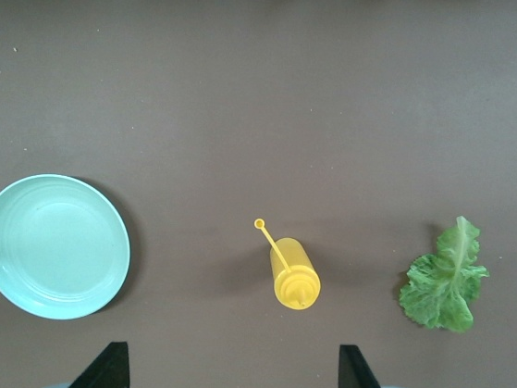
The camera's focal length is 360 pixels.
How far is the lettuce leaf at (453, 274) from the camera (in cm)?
52.2
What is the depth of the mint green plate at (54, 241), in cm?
46.6
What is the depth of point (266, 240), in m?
0.502
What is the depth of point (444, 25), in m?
0.459
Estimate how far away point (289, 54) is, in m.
0.463
